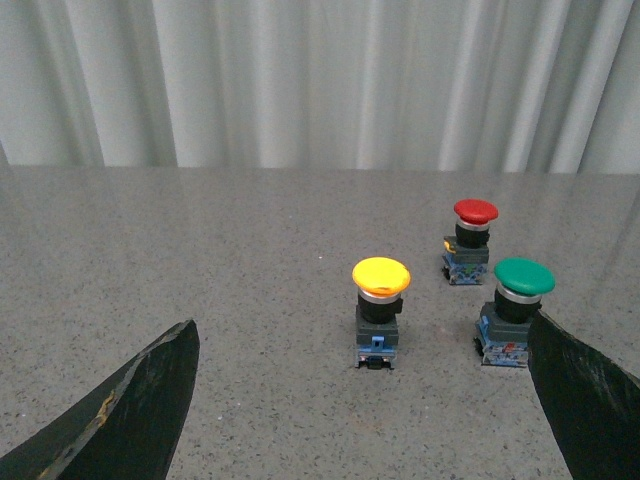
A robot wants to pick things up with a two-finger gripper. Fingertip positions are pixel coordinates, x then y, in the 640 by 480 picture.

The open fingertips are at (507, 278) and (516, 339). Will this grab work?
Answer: Yes

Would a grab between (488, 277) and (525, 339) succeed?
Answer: Yes

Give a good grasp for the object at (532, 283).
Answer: [[473, 301], [556, 309]]

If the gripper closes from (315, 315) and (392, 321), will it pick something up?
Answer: No

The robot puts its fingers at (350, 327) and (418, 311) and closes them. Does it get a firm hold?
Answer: Yes

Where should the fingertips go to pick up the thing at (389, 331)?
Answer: [[335, 303], [419, 313]]

